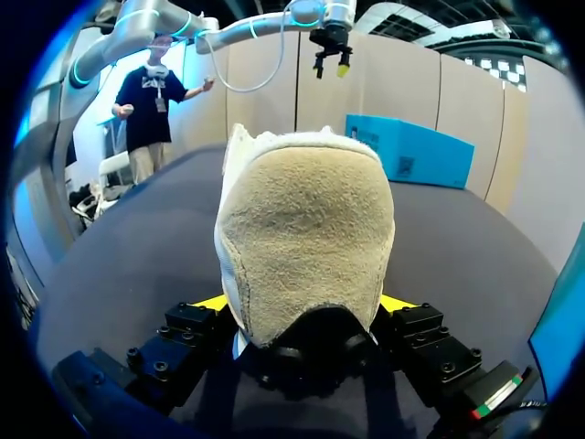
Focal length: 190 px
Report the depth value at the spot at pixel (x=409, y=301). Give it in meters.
0.138 m from the camera.
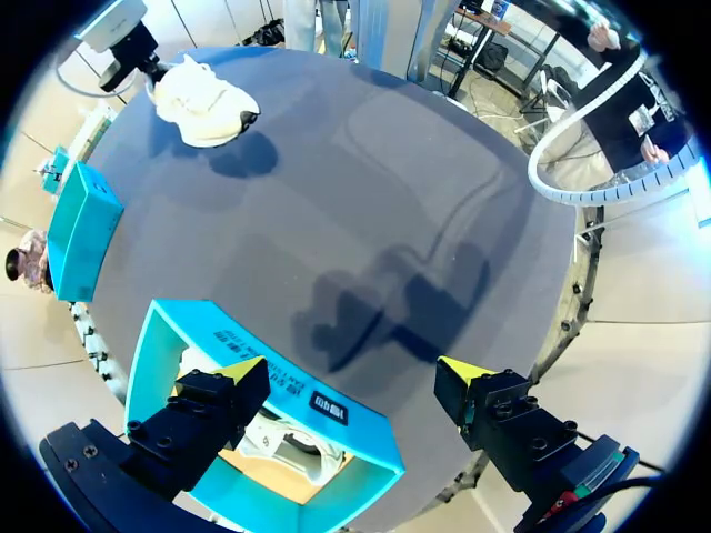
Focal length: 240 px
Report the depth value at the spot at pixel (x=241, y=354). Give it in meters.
0.265 m from the camera.
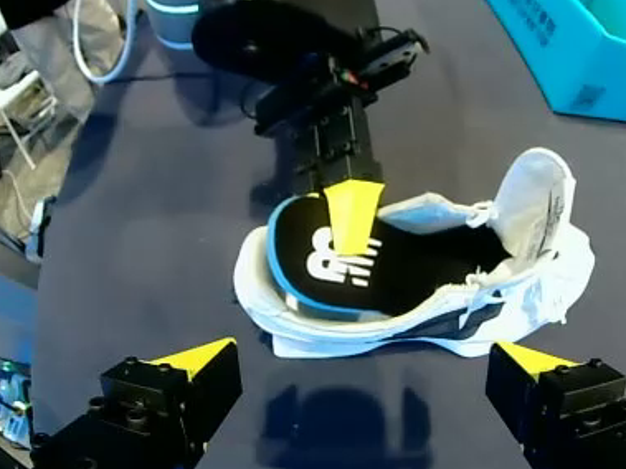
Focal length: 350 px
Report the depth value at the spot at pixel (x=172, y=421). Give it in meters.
0.068 m from the camera.
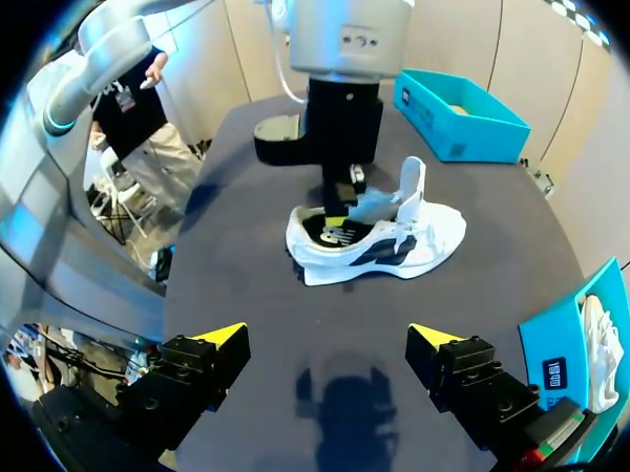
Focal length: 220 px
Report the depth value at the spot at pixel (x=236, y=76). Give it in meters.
1.537 m from the camera.
